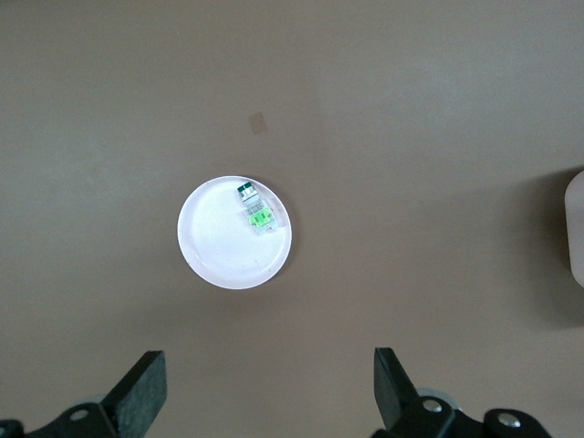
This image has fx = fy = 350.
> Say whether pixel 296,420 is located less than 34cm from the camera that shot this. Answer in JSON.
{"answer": false}
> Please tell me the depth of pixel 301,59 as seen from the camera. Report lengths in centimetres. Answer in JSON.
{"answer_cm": 52.9}
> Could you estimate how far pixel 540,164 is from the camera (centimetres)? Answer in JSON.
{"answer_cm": 53.1}
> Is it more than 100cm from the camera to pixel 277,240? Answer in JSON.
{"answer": false}
